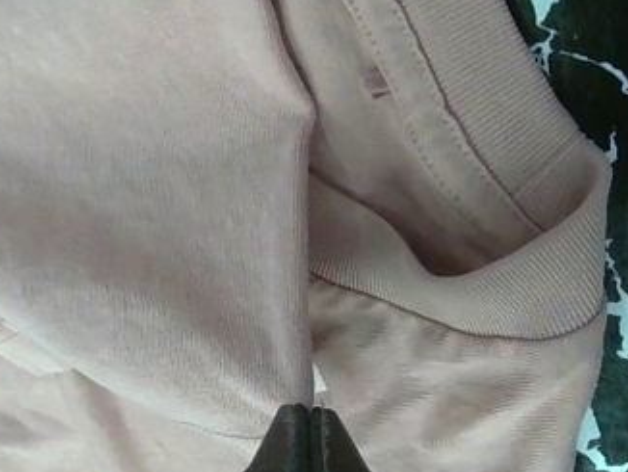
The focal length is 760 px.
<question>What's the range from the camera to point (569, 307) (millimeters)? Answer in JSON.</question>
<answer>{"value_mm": 150}</answer>
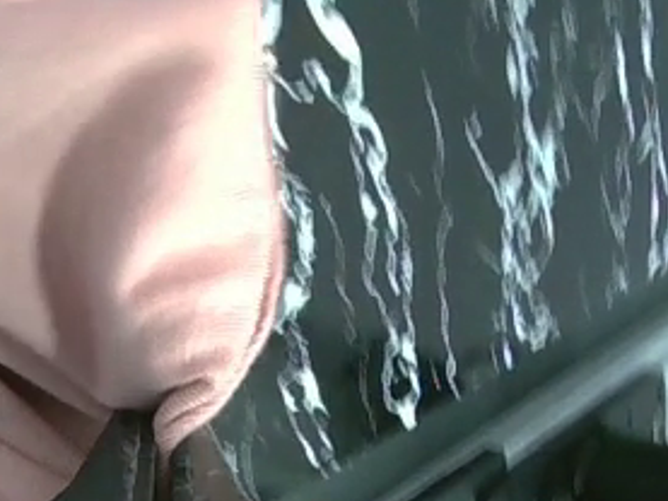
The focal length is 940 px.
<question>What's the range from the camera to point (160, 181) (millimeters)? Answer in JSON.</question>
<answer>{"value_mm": 135}</answer>
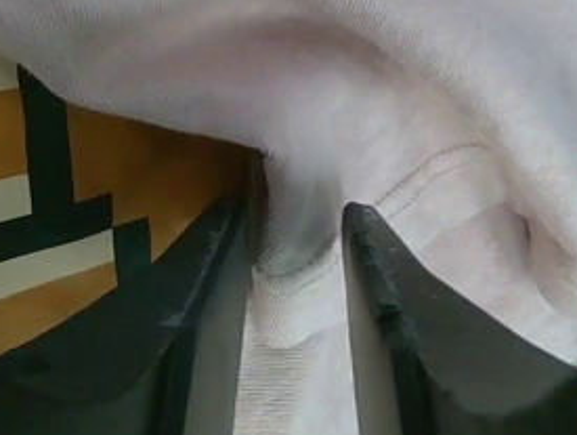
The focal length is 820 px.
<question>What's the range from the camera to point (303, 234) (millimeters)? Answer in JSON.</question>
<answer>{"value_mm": 154}</answer>
